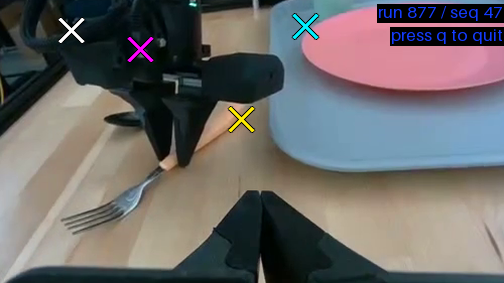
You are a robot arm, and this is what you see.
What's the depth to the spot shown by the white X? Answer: Its depth is about 20.8 cm.
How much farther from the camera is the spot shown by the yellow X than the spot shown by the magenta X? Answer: The spot shown by the yellow X is farther by 13.8 cm.
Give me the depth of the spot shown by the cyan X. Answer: 53.4 cm, roughly.
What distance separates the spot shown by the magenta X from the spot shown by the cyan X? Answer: roughly 37.8 cm
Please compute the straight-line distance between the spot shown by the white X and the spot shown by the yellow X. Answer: About 18.7 cm.
